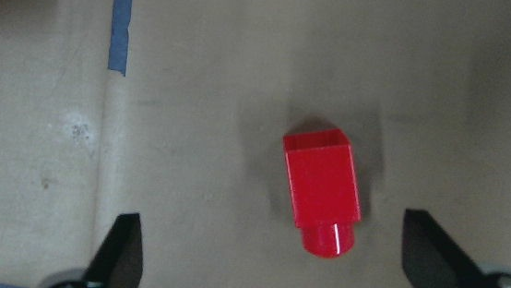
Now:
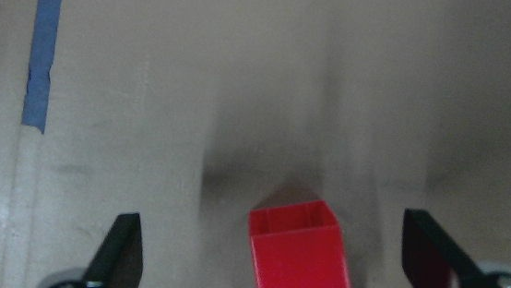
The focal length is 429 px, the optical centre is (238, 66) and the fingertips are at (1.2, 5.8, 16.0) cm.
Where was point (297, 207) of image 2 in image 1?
[319, 133]
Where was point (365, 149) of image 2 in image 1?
[374, 90]
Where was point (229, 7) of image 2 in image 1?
out of view
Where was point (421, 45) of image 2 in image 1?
[424, 8]
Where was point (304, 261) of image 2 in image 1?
[324, 170]
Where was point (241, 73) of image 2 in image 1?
[277, 30]
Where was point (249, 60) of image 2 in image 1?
[283, 19]
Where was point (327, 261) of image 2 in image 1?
[342, 170]
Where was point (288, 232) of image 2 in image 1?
[313, 149]
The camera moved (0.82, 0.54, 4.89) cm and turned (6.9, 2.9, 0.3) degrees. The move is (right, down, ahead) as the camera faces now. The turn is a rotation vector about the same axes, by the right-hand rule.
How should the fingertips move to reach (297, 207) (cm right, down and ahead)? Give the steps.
In image 1: (319, 133)
Lens distortion: small
Without the rotation = (319, 133) rotated by (-6.9, -2.9, -0.3) degrees = (299, 186)
Shift in y = 186 - 207 = -21 px
Pixels from centre = 186 - 66 = 120 px
Depth = (focal length * move down - pixels from centre * move ahead) / shift = (429 * 0.54 - 120 * 4.89) / (-21) = (231.66 - 586.8) / (-21) = -355.14 / (-21) = 16.9 cm
Right of the camera = (x - centre x) * depth / focal length = (297 - 238) * 16.9 / 429 = 2.3 cm
Down from the camera = (y - centre y) * depth / focal length = (207 - 66) * 16.9 / 429 = 5.6 cm
Offset = (right, down, depth) - fingertips = (2.3, 5.6, 16.9) - (1.2, 5.8, 16.0) = (1.1, -0.2, 0.9) cm
Between the fingers? maybe
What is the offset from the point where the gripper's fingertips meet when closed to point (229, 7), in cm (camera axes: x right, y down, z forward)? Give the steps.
In image 1: out of view, so can't triangulate
Estimated depth ≈ 18.0 cm
Right of the camera = (x - centre x) * depth / focal length = (229 - 238) * 18.0 / 429 = -0.4 cm
Down from the camera = (y - centre y) * depth / focal length = (7 - 66) * 18.0 / 429 = -2.5 cm
Offset = (right, down, depth) - fingertips = (-0.4, -2.5, 18.0) - (1.2, 5.8, 16.0) = (-1.6, -8.3, 2.0) cm
Between the fingers? no
